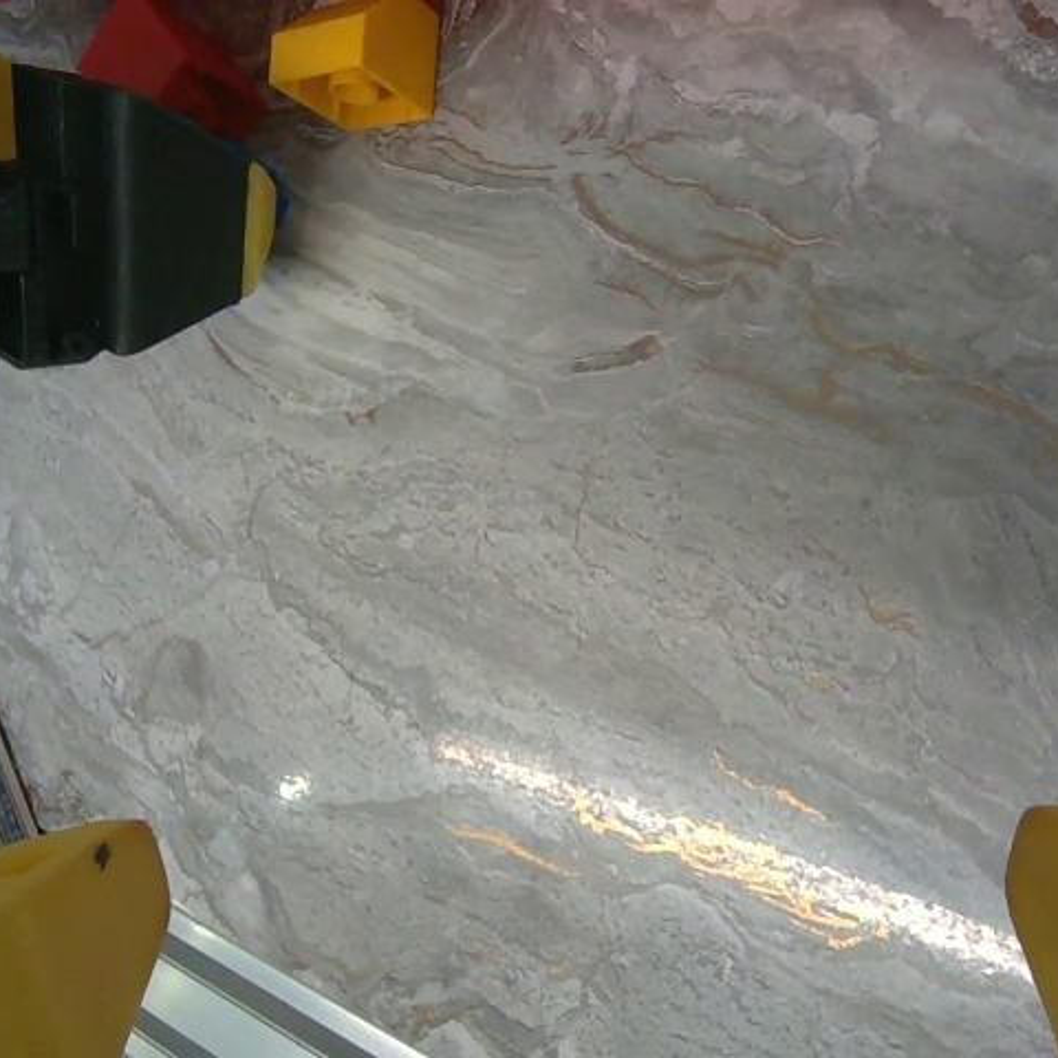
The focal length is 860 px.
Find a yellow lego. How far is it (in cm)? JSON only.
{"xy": [358, 60], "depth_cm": 21.4}
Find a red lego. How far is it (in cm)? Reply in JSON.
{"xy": [146, 49], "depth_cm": 24.8}
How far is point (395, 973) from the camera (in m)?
0.242
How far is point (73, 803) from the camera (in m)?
0.304
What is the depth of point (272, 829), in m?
0.263
